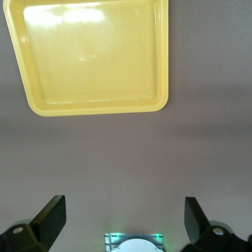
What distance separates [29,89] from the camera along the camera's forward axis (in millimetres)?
492

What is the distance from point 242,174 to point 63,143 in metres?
0.513

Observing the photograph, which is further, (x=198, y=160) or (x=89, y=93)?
(x=198, y=160)

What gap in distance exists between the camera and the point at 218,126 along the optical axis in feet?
1.684

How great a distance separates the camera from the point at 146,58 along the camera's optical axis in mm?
467

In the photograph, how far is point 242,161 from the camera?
54.5 cm

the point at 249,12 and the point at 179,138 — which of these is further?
the point at 179,138

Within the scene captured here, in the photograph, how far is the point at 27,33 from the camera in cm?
46.8

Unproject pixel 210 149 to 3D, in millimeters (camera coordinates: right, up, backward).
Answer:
(231, -65, -539)

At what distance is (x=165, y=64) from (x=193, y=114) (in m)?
0.149

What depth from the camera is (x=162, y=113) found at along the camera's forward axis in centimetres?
51.2

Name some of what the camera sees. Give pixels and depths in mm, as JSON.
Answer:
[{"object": "yellow tray", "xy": [163, 63], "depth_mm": 446}]

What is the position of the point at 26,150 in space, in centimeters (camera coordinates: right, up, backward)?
(-27.6, -6.8, -58.4)

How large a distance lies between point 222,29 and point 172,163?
35.6 cm

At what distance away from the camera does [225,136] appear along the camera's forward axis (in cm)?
52.2

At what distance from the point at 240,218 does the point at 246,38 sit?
53.5cm

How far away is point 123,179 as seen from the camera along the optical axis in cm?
59.7

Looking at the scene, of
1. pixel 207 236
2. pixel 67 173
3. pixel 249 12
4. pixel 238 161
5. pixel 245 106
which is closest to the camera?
pixel 207 236
